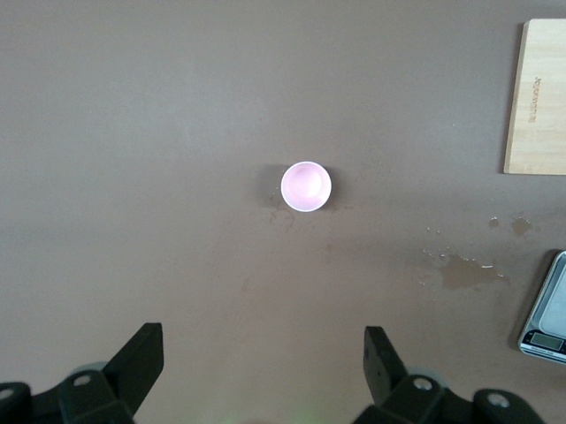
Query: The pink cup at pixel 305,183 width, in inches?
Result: 3 in.
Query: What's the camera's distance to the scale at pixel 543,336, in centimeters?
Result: 61 cm.
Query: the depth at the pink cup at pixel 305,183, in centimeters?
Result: 58 cm.
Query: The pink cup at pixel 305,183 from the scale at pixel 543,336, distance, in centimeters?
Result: 51 cm.
